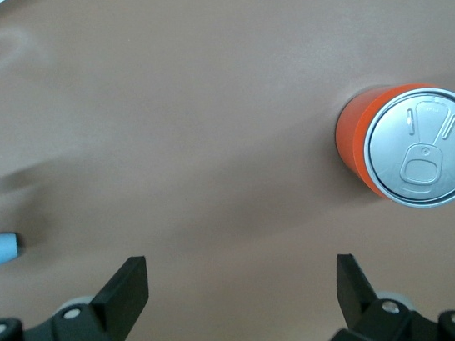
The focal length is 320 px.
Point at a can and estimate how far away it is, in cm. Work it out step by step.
Pixel: (412, 140)
Endpoints: (391, 198), (431, 84)
Size in pixels = sqrt((431 - 391)^2 + (198 - 84)^2) = 121 px
Real size: about 16.3 cm
Distance = focal length * real size / size in pixels = 320 * 16.3 / 121 = 43.1 cm
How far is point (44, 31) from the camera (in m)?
0.657
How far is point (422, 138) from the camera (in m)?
0.434
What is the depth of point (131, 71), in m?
0.655
